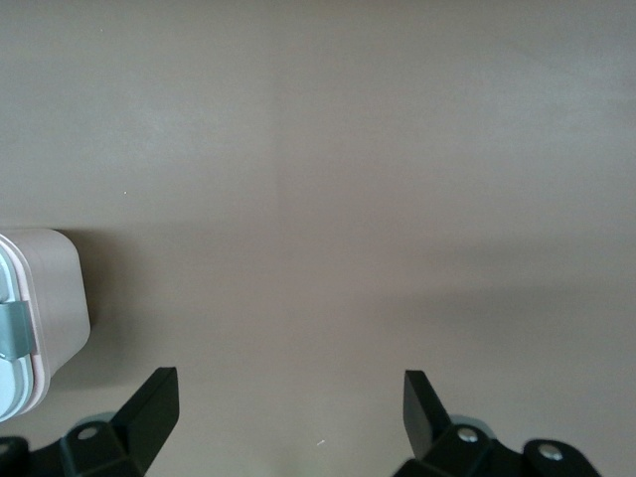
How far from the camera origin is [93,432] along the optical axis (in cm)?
10.8

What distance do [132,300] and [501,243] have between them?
0.561 metres

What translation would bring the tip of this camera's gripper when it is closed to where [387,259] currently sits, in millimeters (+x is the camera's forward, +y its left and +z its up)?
(405, -109, 30)

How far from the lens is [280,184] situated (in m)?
0.552

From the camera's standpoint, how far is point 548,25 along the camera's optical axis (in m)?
0.510

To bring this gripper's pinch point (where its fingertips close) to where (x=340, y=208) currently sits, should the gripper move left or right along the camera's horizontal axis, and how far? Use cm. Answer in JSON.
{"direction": "right", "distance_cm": 3.9}

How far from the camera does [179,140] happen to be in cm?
54.3

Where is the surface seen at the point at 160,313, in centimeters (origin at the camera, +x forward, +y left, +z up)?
(58.9, 24.6, -11.3)

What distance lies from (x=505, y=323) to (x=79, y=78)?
71.3 cm

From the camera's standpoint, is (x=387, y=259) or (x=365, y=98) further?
(x=387, y=259)

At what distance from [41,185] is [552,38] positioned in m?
0.746

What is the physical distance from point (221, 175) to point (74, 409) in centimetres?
45.7

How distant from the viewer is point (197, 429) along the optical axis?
0.623 m

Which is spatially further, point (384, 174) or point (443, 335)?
point (443, 335)

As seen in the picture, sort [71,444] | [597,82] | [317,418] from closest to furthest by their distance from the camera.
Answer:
1. [71,444]
2. [597,82]
3. [317,418]

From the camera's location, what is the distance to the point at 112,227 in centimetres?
56.6

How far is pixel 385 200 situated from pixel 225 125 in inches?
9.82

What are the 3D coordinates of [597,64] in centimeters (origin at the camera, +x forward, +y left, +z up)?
(51.7, -37.6, 23.9)

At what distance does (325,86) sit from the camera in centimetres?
52.7

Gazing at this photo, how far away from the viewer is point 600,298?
1.884 ft

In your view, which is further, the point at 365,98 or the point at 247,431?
the point at 247,431

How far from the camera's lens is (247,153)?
54.5cm

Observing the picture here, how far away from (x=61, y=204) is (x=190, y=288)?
0.737 feet

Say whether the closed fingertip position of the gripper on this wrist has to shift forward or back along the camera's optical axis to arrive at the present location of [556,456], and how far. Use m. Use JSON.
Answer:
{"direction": "back", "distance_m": 0.070}

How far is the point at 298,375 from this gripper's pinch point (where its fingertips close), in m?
0.466

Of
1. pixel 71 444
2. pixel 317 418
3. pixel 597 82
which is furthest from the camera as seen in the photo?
pixel 317 418

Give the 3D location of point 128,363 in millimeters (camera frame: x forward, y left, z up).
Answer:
(605, 304, -195)
